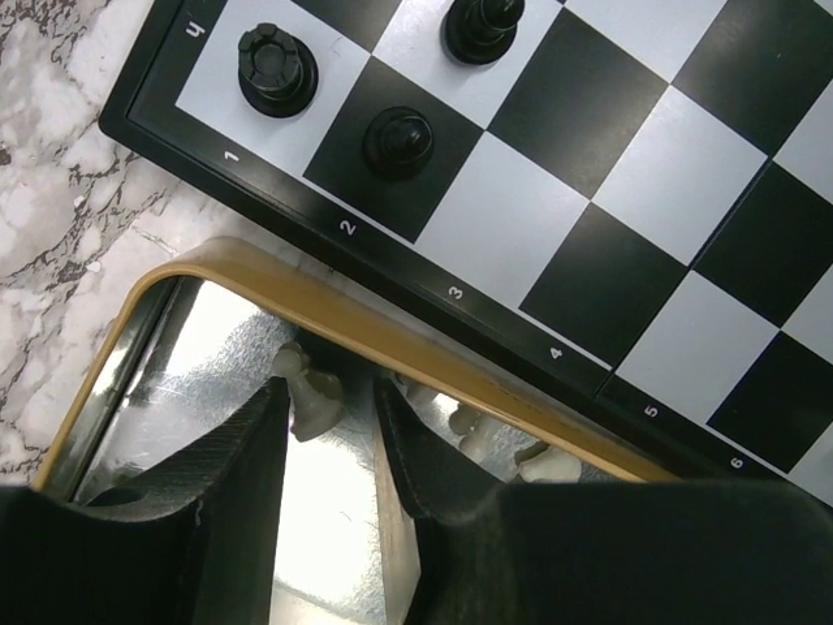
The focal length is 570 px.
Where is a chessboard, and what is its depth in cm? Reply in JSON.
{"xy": [594, 172], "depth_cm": 13.5}
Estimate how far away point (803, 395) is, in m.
0.152
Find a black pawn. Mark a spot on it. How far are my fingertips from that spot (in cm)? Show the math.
Where the fingertips would meet: at (329, 390), depth: about 14.9 cm
Black pawn: at (479, 25), depth: about 11.9 cm
Ahead = object depth - fingertip depth = 11.9 - 14.9 = -3.0 cm
Right of the fingertips: about 3.3 cm
Down from the fingertips: about -8.1 cm
Straight-line distance = sqrt(ahead^2 + right^2 + down^2) = sqrt((-3.0)^2 + 3.3^2 + (-8.1)^2) = 9.2 cm
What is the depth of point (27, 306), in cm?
15.3
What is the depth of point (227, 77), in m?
0.126
